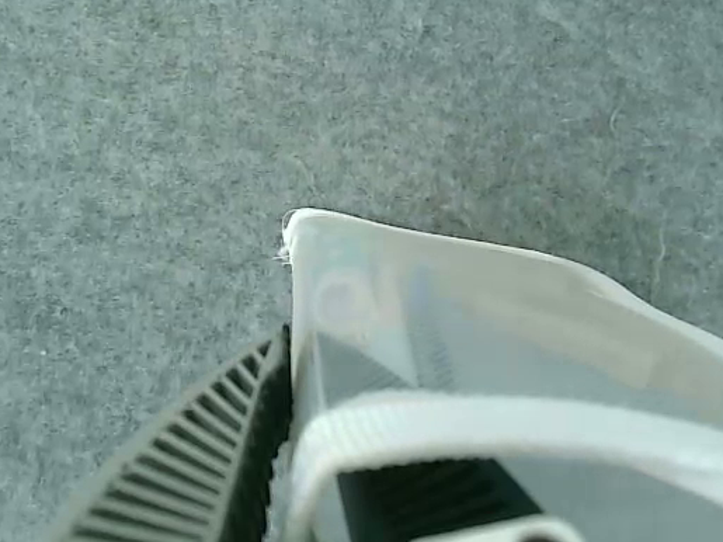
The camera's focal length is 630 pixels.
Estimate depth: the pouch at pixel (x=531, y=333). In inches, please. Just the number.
9.7
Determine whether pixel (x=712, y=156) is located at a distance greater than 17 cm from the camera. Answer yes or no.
Yes
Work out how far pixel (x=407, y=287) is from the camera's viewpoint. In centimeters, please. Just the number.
23.8
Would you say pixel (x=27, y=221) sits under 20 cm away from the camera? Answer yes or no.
No
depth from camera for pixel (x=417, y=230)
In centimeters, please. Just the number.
27.4
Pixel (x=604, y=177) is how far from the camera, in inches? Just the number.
11.2
